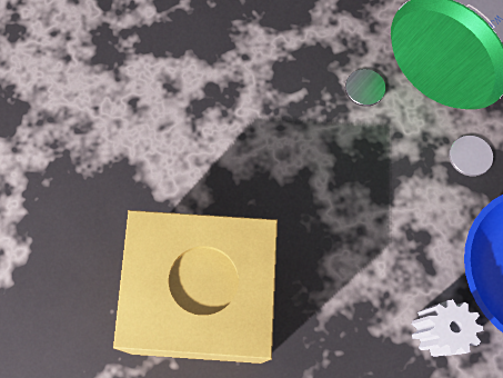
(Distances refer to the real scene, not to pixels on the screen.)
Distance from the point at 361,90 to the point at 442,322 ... 5.2 in
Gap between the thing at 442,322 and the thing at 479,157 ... 2.9 in
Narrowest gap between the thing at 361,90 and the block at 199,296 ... 3.8 in
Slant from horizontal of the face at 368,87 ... 0 degrees
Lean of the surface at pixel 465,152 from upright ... 90 degrees
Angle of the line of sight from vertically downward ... 20 degrees
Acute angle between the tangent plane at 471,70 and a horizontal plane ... 90 degrees
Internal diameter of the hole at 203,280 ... 1.1 in
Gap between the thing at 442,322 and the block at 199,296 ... 2.9 in
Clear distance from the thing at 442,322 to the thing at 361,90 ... 4.4 in
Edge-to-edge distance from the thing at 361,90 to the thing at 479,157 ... 1.8 in
